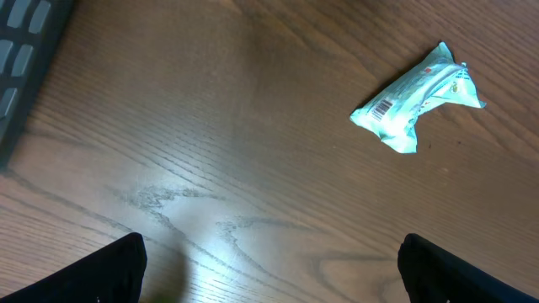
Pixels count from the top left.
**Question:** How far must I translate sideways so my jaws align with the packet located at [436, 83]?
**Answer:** Should be 159 mm right.

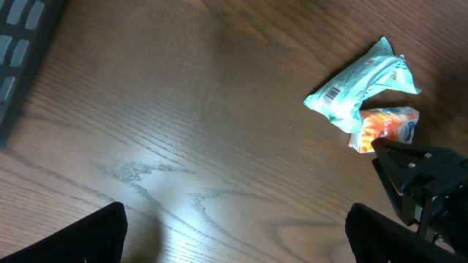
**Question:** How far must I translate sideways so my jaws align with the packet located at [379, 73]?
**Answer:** Should be 159 mm right.

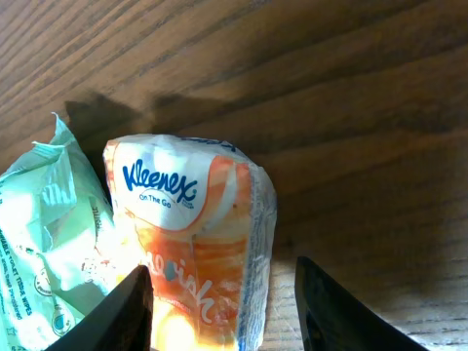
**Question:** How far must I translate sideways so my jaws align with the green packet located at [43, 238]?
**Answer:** Should be 49 mm left.

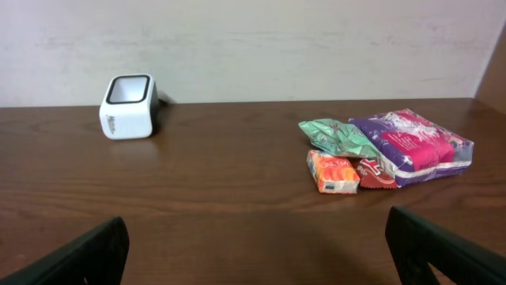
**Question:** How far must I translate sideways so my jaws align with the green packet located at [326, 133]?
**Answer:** Should be 113 mm right.

